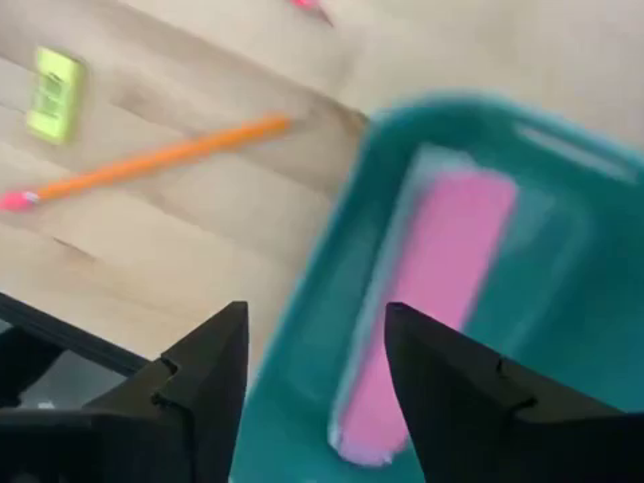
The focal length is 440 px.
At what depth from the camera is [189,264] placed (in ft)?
0.838

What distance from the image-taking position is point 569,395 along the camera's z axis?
0.218ft

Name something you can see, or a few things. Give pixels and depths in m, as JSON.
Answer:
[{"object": "yellow eraser", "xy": [54, 94], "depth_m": 0.225}, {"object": "orange pencil", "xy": [144, 165], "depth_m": 0.237}, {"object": "teal bin", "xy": [553, 270], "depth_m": 0.234}]

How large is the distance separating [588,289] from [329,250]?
0.413 ft

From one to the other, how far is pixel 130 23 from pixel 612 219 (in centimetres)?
25.4

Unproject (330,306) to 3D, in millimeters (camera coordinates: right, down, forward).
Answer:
(4, 37, 251)

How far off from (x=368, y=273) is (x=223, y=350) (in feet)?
0.570

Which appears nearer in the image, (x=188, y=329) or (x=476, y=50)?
(x=476, y=50)

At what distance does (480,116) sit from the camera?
152 millimetres

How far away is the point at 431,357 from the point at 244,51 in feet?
0.615

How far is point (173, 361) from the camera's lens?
70mm

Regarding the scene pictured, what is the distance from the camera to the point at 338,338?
0.257 m

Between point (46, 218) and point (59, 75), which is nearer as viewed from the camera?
point (59, 75)

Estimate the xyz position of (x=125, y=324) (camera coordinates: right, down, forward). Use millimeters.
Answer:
(-128, 54, 272)

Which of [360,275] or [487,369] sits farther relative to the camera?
[360,275]

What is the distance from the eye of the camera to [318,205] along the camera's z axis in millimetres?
238

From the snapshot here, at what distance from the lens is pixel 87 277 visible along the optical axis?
26.4 centimetres

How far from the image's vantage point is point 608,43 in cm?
20.6
